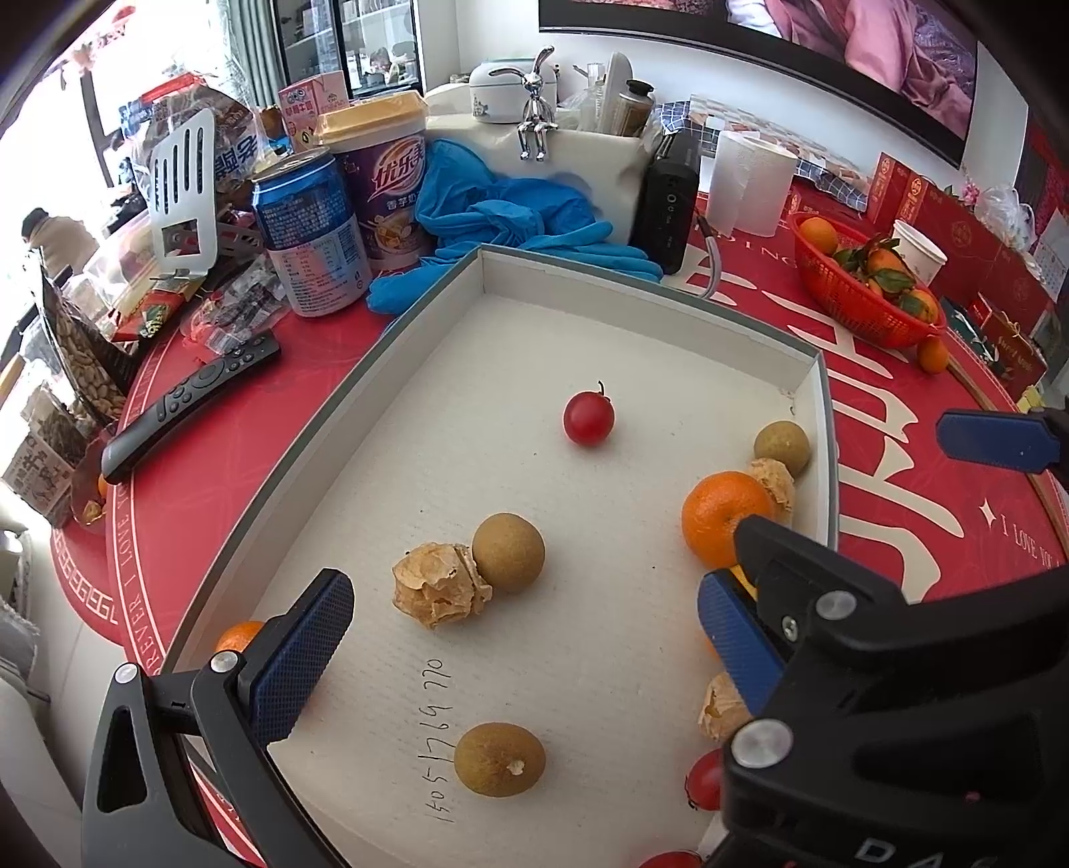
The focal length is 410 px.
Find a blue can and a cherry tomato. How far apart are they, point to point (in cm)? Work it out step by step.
Blue can: at (311, 234), depth ≈ 19.2 cm
Cherry tomato: at (588, 418), depth ≈ 16.2 cm
Gap in the image plane ≈ 19.0 cm
Depth gap = 19.2 − 16.2 = 3.0 cm
Distance = √(gap in the image plane² + depth gap²) = √(19.0² + 3.0²) = 19.2 cm
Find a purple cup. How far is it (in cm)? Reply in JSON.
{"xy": [391, 181], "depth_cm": 21.4}
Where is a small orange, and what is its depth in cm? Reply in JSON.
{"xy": [239, 635], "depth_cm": 10.5}
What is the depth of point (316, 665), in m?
0.08
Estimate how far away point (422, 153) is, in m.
0.22
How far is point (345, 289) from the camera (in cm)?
23.2
